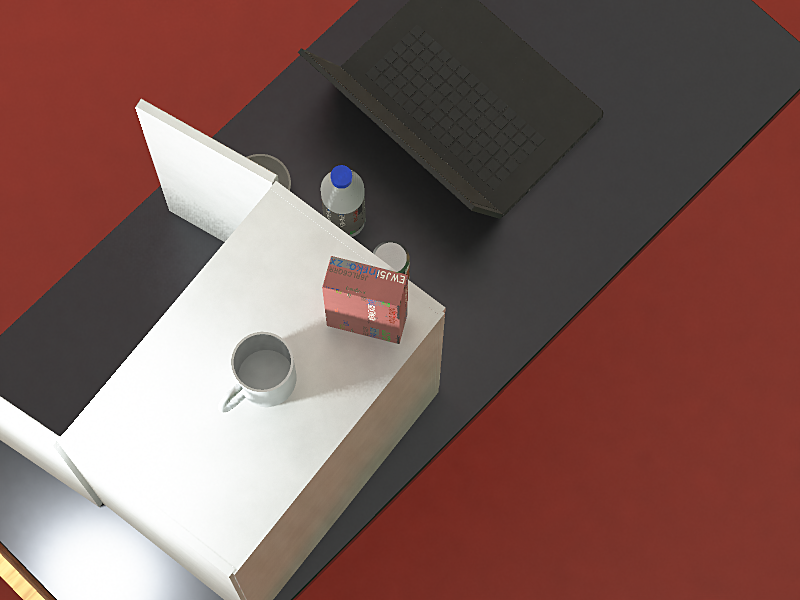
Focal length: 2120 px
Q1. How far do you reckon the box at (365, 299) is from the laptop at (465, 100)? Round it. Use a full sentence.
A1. The distance from the box at (365, 299) to the laptop at (465, 100) is 0.8 meters.

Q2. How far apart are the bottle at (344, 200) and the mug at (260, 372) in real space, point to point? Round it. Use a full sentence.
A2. In the real scene, the bottle at (344, 200) and the mug at (260, 372) are separated by 0.4 meters, point to point.

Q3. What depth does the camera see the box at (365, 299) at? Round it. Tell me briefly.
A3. The box at (365, 299) is at a depth of 2.5 meters.

